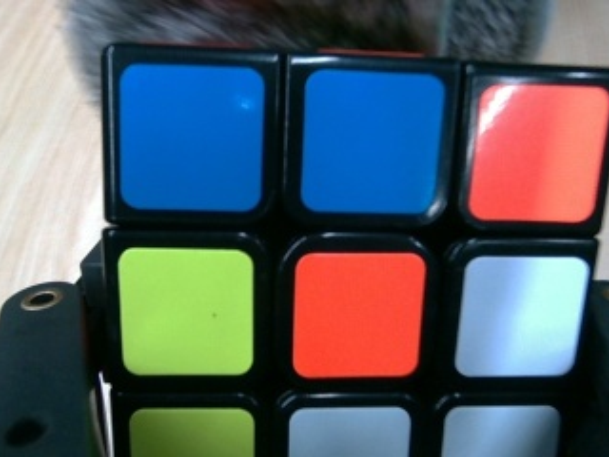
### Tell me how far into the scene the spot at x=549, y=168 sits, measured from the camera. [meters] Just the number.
0.064

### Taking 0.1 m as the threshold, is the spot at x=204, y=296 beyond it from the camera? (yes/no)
No.

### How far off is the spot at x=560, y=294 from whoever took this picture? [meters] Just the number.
0.067

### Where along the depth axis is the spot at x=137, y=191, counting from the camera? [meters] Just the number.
0.060

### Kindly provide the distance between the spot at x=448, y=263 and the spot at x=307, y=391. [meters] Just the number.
0.031

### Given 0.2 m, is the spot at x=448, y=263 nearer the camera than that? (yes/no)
Yes.

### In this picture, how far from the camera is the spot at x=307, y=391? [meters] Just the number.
0.068

